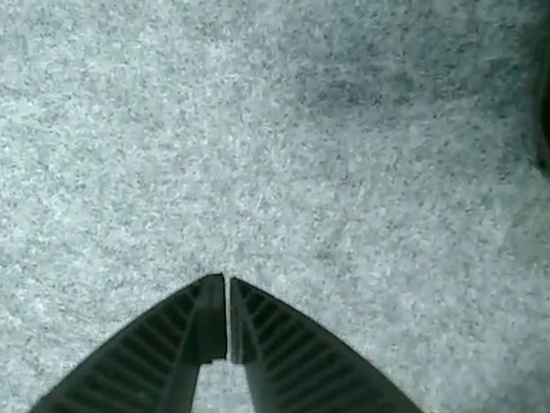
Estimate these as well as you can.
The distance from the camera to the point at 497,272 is 199 mm.
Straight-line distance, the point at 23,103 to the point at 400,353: 158 mm.
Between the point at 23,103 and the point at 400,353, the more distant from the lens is the point at 400,353.
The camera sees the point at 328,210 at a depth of 192 mm.
